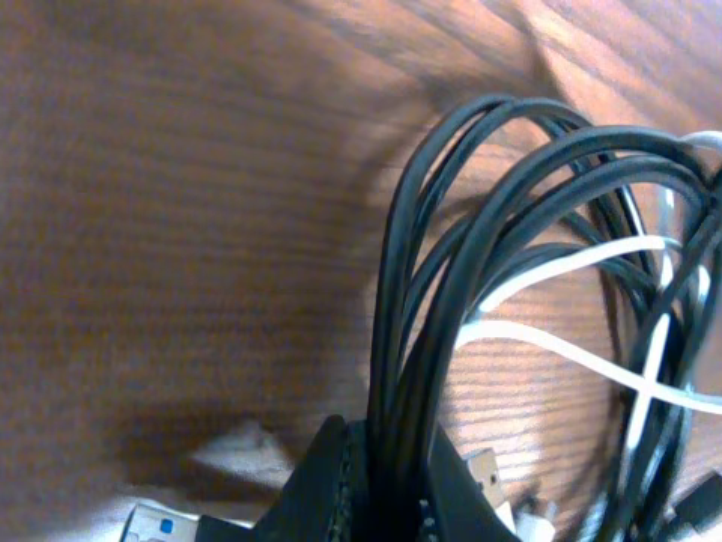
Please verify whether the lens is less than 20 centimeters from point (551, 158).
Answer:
Yes.
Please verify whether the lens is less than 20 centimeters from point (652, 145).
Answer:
Yes.
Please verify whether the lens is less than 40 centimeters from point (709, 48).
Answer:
Yes.
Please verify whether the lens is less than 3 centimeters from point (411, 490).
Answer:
No.
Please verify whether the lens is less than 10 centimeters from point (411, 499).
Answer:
Yes.
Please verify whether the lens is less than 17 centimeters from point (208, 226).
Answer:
Yes.
